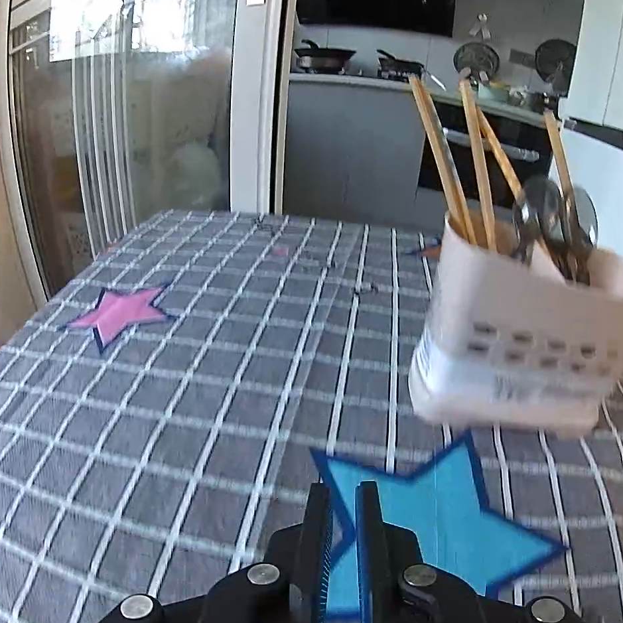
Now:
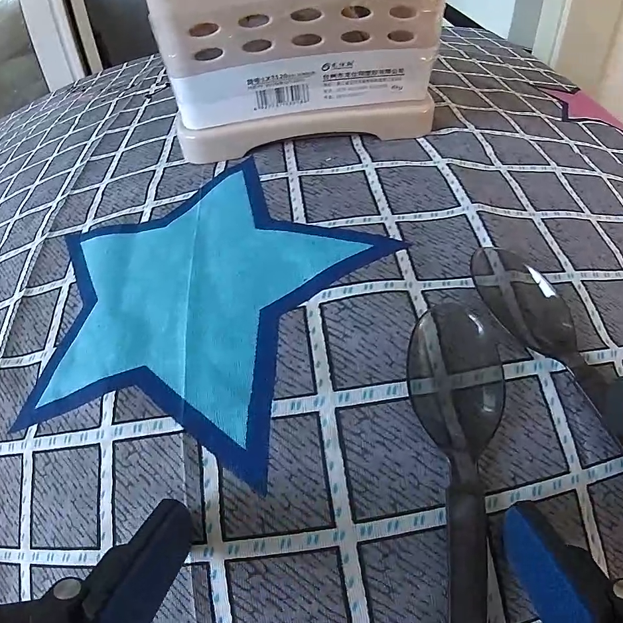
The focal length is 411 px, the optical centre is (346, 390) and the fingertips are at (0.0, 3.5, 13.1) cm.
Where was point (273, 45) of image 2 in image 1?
[525, 358]
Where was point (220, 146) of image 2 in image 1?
[450, 415]
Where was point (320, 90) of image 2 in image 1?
[537, 396]
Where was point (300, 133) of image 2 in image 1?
[505, 418]
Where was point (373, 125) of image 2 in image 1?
[557, 427]
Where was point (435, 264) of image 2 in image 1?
[586, 563]
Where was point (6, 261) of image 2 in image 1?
[237, 436]
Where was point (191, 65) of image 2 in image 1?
[463, 350]
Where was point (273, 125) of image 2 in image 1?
[493, 410]
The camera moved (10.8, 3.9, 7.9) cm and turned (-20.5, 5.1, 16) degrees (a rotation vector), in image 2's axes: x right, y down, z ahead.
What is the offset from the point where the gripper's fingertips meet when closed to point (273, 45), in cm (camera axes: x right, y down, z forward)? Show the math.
In image 1: (525, 358)
Lens distortion: too large to triangulate
Estimated depth ≈ 14.5 cm
Right of the camera ≈ -3.6 cm
Down from the camera ≈ -16.9 cm
Offset = (right, down, depth) - fingertips = (-3.6, -16.9, 14.5) - (0.0, 3.5, 13.1) = (-3.6, -20.4, 1.4) cm
Between the fingers? no
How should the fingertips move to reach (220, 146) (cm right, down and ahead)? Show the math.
In image 1: (450, 415)
Lens distortion: too large to triangulate
Estimated depth ≈ 19.2 cm
Right of the camera ≈ -7.0 cm
Down from the camera ≈ -13.7 cm
Offset = (right, down, depth) - fingertips = (-7.0, -13.7, 19.2) - (0.0, 3.5, 13.1) = (-7.0, -17.2, 6.1) cm
Between the fingers? no
